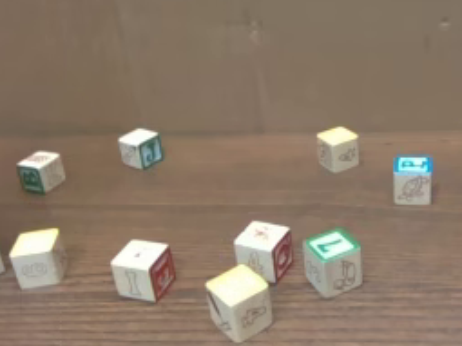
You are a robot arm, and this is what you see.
**Sweeping a sheet leftward across the whole view, which ends up covered first: the blue-faced cube near (412, 165) or the wooden cube near (234, 290)?**
the blue-faced cube

**To correct an aim that landed on the wooden cube near (234, 290) when the pale cube near (142, 263) was the target, which way in the image should it move, right or left?**
left

**Turn this picture upside down. Is the pale cube near (142, 263) then on the left or right of the blue-faced cube near (412, 165)?**
right

**To crop the blue-faced cube near (412, 165) out of the photo while keeping the pale cube near (142, 263), which edge should you trim from: bottom or top?**
top

